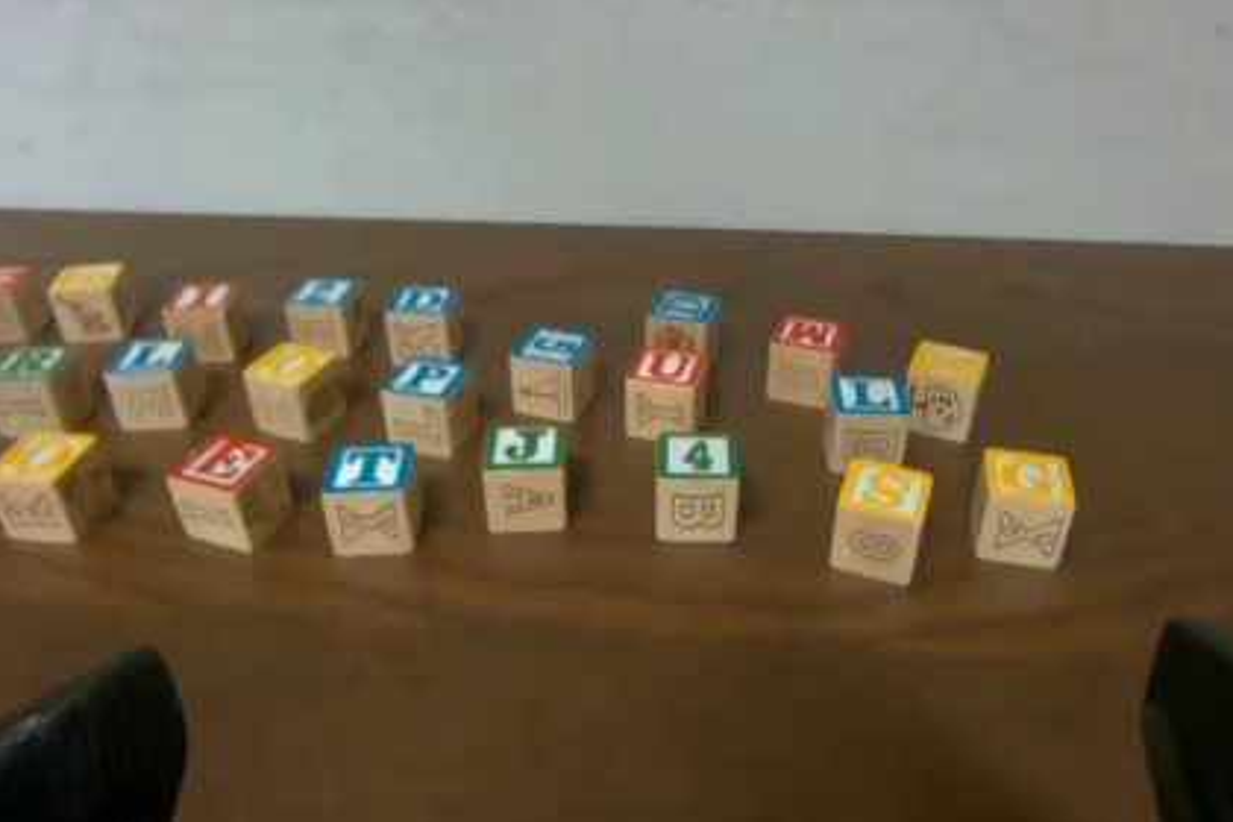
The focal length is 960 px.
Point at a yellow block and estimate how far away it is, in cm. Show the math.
Position in the image: (882, 488)
Opposite edges: (846, 480), (929, 500)
Apparent span = √((929 - 846)² + (500 - 480)²) = 85 px
True span ≈ 2.9 cm
Distance from the camera = focal length × true span / apparent span = 960 × 2.9 / 85 = 32.8 cm
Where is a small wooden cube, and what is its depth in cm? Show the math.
Position in the image: (1026, 494)
Opposite edges: (1017, 561), (1031, 453)
Apparent span = √((1031 - 1017)² + (561 - 453)²) = 109 px
True span ≈ 4.0 cm
Distance from the camera = focal length × true span / apparent span = 960 × 4.0 / 109 = 35.2 cm
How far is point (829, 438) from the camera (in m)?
0.40
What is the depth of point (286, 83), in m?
0.59
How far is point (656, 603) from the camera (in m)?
0.33
